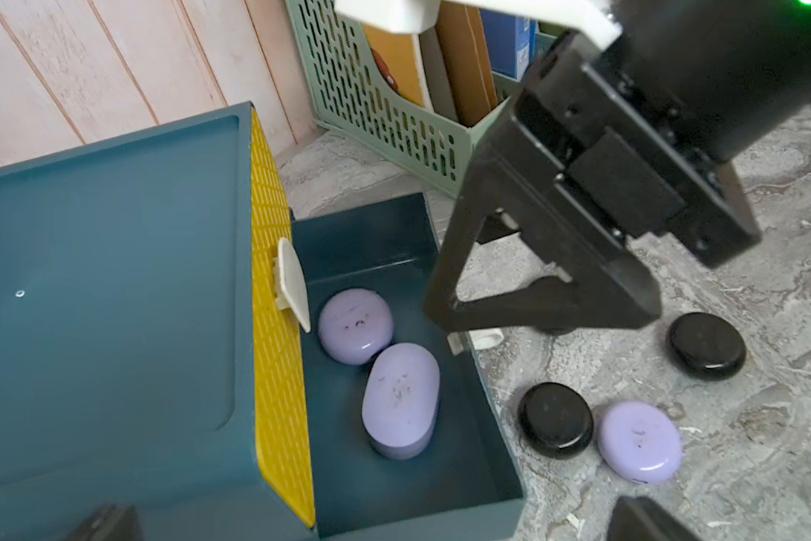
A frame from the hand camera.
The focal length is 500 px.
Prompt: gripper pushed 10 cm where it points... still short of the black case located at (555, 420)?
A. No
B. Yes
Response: B. Yes

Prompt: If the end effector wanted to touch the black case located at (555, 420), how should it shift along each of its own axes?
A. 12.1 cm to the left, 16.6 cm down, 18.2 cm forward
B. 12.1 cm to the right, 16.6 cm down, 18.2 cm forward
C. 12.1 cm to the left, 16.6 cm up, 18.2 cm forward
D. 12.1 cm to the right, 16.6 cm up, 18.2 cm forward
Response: B. 12.1 cm to the right, 16.6 cm down, 18.2 cm forward

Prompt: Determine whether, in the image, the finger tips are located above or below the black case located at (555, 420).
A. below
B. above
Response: A. below

